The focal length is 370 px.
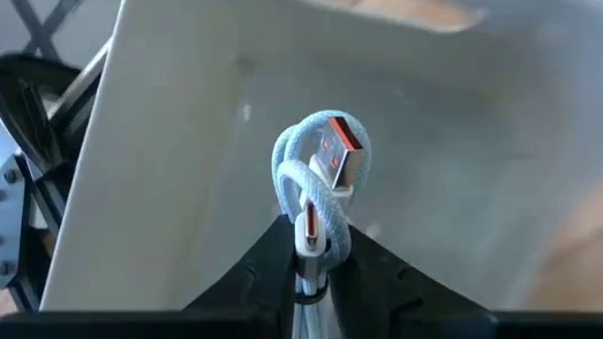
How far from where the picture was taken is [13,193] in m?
0.211

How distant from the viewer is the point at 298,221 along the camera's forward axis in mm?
93

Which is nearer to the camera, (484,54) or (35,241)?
(484,54)

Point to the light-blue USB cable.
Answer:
(318, 187)

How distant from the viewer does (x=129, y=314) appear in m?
0.035

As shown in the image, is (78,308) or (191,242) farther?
(191,242)

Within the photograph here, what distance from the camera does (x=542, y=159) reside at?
0.167 meters

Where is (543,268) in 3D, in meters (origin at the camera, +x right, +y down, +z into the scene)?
(0.102, 0.042, 0.164)

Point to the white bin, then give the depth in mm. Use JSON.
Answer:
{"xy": [195, 130], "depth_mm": 182}

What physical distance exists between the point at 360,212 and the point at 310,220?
95 mm

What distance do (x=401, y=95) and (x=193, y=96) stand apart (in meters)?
0.099

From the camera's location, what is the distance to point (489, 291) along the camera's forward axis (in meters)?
0.168

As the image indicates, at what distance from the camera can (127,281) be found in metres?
0.169

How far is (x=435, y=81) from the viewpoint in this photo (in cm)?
17.7

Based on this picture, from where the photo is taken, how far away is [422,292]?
66 millimetres

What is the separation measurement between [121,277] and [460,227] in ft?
0.505

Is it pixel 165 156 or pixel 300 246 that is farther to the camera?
pixel 165 156

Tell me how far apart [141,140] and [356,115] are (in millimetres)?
101

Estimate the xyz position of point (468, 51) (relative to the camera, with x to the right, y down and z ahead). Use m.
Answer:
(0.073, -0.052, 0.167)
